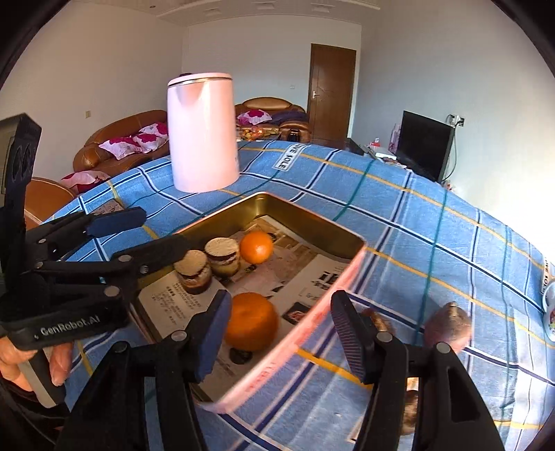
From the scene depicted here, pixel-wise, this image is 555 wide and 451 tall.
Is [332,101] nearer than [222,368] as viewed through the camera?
No

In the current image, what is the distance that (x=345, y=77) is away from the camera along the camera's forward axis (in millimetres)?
3143

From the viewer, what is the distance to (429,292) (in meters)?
0.199

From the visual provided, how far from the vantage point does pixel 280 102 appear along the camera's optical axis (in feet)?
10.693

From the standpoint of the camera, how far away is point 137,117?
2.106m

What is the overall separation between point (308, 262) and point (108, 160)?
7.963 ft

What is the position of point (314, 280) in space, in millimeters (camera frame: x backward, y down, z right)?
(-212, 42, 35)

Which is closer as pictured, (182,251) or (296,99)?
(182,251)

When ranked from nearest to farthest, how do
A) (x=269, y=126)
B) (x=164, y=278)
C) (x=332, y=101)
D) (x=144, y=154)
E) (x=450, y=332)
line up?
1. (x=450, y=332)
2. (x=164, y=278)
3. (x=144, y=154)
4. (x=269, y=126)
5. (x=332, y=101)

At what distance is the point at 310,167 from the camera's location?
38.5 centimetres

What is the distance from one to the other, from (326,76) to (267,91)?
1192mm

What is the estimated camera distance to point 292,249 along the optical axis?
0.250 m

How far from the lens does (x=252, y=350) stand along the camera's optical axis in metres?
0.139

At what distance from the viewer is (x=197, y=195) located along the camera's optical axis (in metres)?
0.354

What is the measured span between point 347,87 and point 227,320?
459.8cm

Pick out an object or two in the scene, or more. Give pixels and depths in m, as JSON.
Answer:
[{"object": "metal tin tray", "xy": [305, 217], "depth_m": 0.241}, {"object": "tall pink kettle", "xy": [203, 134], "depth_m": 0.306}]

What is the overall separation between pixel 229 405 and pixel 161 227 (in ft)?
0.826

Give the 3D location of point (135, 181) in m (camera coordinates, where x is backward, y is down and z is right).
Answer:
(-0.358, -0.119, -0.301)
